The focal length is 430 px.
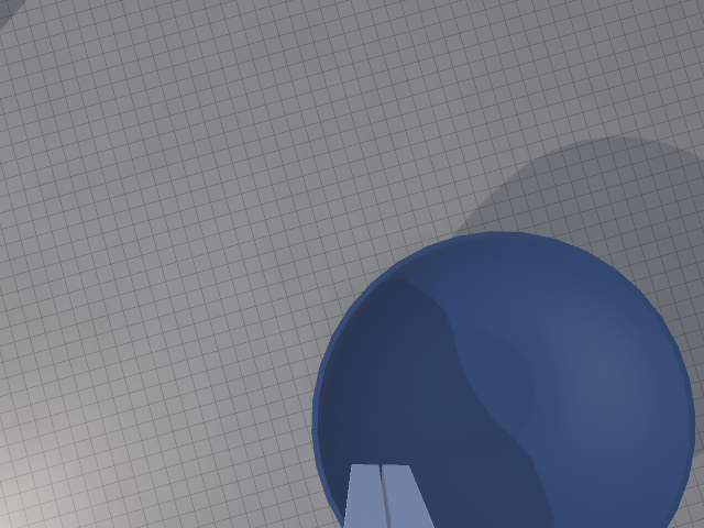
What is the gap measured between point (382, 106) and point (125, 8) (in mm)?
183

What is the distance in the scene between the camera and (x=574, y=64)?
288 millimetres

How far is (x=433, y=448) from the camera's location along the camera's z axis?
276mm

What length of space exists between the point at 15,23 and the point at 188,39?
11.6 centimetres

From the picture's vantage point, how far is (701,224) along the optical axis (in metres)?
0.28

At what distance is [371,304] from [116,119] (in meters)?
0.21

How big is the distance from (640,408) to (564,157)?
15.8cm

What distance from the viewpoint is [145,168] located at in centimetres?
28.6

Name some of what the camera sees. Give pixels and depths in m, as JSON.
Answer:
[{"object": "bowl", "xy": [508, 388], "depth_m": 0.277}]

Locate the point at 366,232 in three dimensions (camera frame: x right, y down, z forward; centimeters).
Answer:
(1.0, -2.1, 28.5)

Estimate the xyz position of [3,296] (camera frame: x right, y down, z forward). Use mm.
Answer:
(-228, 21, 284)

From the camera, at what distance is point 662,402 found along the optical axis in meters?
0.23

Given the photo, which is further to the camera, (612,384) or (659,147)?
(659,147)

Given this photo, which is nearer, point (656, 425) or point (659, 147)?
point (656, 425)

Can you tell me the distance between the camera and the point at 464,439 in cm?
27.6

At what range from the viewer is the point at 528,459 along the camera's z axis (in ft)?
0.90

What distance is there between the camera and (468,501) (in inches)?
10.49
